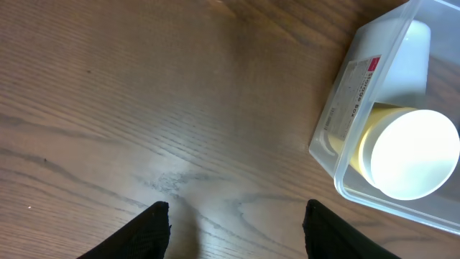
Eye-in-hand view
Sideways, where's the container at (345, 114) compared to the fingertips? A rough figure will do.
For the container at (345, 114): 0.11 m to the right.
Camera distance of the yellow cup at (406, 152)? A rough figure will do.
Estimated at 0.19 m.
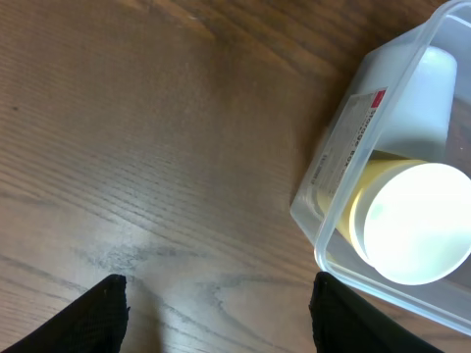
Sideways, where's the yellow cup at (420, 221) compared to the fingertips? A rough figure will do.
For the yellow cup at (420, 221): 0.13 m to the right.
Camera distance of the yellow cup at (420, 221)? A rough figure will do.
Estimated at 0.20 m.
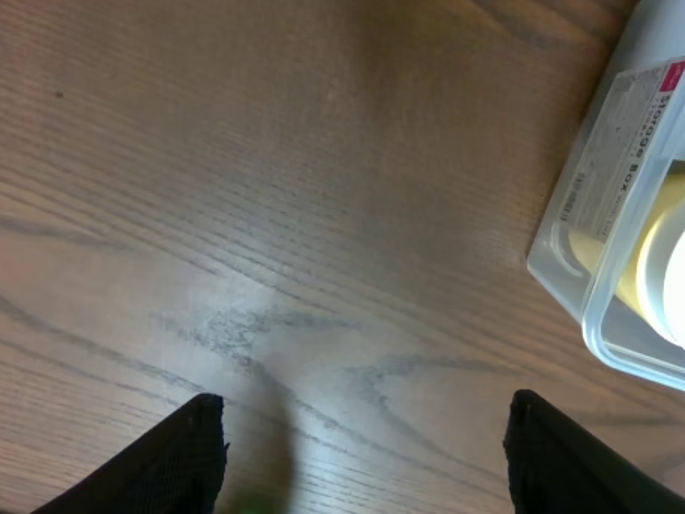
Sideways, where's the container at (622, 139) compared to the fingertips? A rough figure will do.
For the container at (622, 139): 0.12 m to the right.
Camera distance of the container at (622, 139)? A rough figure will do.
Estimated at 0.22 m.
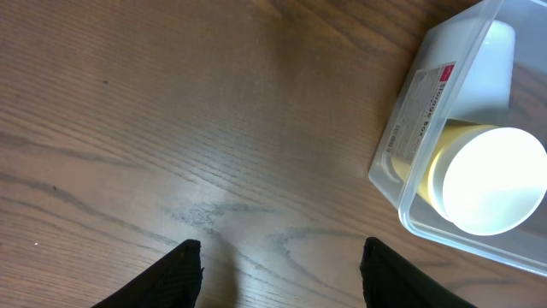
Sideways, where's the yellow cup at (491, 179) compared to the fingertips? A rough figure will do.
For the yellow cup at (491, 179): 0.15 m to the right.
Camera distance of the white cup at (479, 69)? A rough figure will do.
Estimated at 0.21 m.
